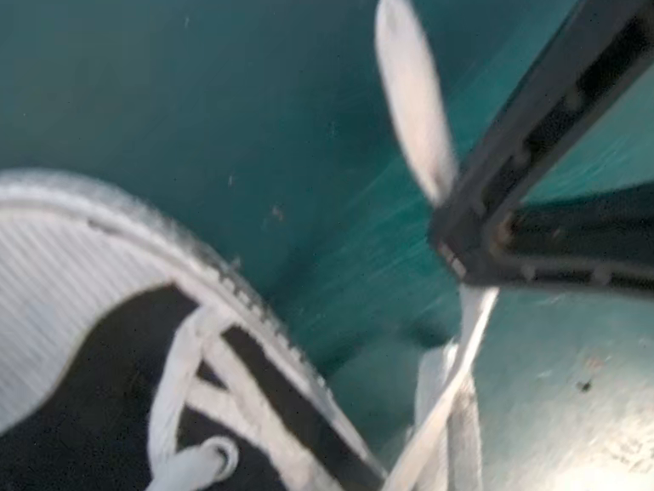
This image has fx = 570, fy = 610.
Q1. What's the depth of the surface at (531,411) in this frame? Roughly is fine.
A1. 17cm

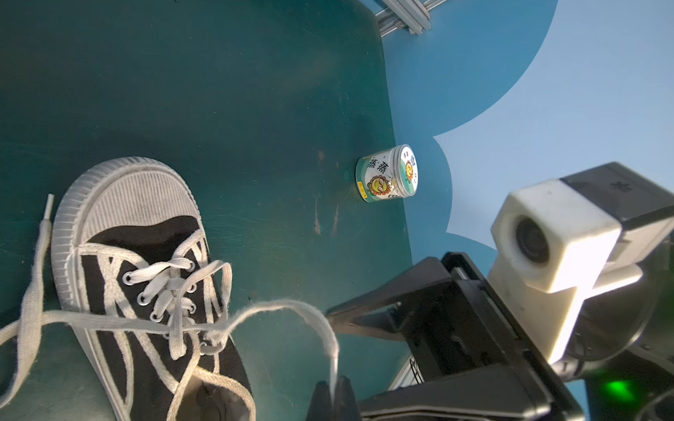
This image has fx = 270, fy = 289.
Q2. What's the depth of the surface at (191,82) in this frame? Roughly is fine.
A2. 27cm

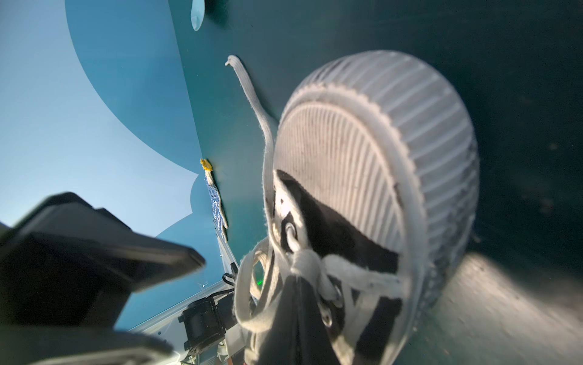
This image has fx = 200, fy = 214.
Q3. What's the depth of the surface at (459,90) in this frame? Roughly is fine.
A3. 7cm

